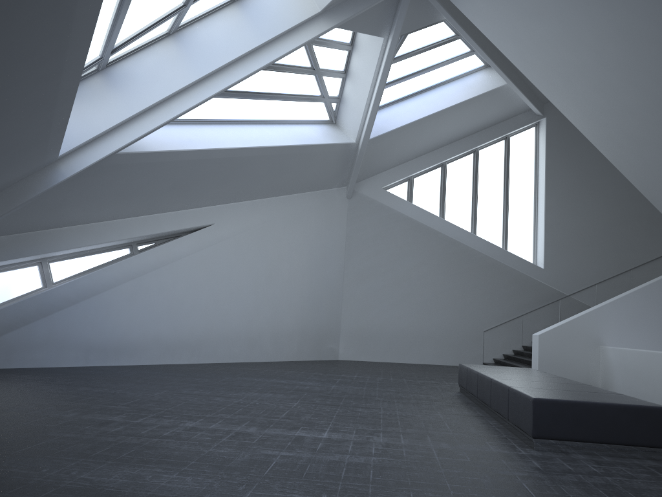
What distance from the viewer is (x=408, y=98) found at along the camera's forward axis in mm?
19561

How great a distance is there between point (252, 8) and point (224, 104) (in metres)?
3.06

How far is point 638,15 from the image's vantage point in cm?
866

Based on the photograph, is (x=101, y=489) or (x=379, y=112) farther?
(x=379, y=112)

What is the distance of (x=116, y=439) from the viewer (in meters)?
5.59

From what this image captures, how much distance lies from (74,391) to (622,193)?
68.8 ft

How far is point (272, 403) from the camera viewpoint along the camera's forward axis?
8.56 meters

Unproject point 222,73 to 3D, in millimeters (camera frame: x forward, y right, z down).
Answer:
(12016, -2270, -3665)

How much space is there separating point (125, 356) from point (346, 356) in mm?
8459

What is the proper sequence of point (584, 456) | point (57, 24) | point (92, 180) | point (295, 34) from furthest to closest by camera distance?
point (295, 34) → point (92, 180) → point (584, 456) → point (57, 24)

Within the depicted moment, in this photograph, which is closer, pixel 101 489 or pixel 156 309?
pixel 101 489

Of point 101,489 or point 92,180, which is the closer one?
point 101,489

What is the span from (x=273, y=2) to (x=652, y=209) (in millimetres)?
17663

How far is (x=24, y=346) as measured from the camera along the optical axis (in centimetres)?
1116

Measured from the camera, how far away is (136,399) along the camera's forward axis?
8110 mm

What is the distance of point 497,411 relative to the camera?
811 centimetres

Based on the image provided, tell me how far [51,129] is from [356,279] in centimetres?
1289

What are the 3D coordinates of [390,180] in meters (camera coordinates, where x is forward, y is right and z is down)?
(20.54, 2.14, -2.42)

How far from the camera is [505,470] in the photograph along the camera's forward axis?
17.4 feet

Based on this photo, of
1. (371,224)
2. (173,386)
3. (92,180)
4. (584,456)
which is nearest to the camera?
(584,456)

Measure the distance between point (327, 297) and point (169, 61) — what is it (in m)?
9.81

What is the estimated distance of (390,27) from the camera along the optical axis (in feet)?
49.7

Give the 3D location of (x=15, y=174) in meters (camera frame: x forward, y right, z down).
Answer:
(9.79, -5.39, -1.26)
